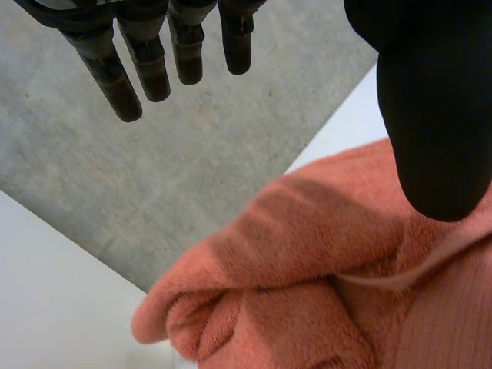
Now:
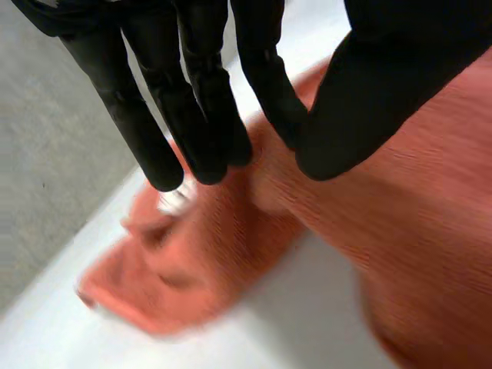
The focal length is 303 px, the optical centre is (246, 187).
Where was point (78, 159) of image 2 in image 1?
[303, 65]
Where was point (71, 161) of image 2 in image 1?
[296, 67]
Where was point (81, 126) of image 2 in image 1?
[307, 26]
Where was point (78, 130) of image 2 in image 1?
[304, 30]
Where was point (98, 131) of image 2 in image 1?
[324, 32]
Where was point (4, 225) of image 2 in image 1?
[233, 137]
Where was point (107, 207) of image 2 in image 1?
[335, 121]
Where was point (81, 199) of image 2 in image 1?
[305, 113]
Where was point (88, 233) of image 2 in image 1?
[320, 147]
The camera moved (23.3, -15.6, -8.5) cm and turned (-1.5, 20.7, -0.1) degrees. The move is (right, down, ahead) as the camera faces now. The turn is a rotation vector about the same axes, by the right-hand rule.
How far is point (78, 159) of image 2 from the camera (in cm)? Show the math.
Same point in image 1: (303, 65)
Lens distortion: small
Corrected for the turn = (303, 65) rotated by (1.5, -20.7, 0.1) degrees = (193, 56)
Shift in x = 193 − 78 = 115 px
Pixels from centre = 193 − 246 = -53 px
Depth = (focal length × move right − pixels from centre × move ahead) / shift = (303 × 23.3 − (-53) × (-8.5)) / 115 = (7059.9 − 450.5) / 115 = 6609.4 / 115 = 57.5 cm
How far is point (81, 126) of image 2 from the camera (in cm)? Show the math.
Same point in image 1: (307, 26)
Lens distortion: small
Corrected for the turn = (307, 26) rotated by (1.5, -20.7, 0.1) degrees = (197, 17)
Shift in x = 197 − 81 = 116 px
Pixels from centre = 197 − 246 = -49 px
Depth = (focal length × move right − pixels from centre × move ahead) / shift = (303 × 23.3 − (-49) × (-8.5)) / 116 = (7059.9 − 416.5) / 116 = 6643.4 / 116 = 57.3 cm
